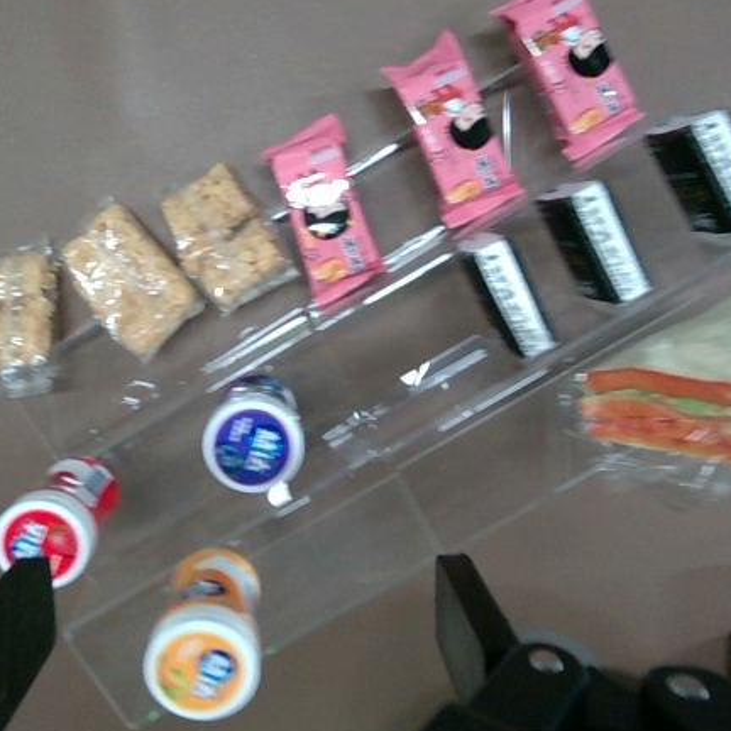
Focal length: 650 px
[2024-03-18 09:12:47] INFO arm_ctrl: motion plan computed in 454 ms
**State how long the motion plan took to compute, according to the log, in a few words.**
454 ms

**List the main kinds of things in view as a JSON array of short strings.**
["clear plastic display stand", "pink snack packets", "clear-wrapped crispy snack bars", "black and white packages", "small round containers", "wrapped sandwich", "black gripper fingers"]

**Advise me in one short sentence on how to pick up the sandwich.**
Grip it gently by its sides so that the soft bread and filling aren't squashed.

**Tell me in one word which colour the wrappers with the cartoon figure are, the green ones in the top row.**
Pink

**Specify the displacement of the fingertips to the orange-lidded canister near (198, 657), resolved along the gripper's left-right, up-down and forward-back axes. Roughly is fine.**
The orange-lidded canister near (198, 657) is 4 cm left, 12 cm down and 15 cm forward.

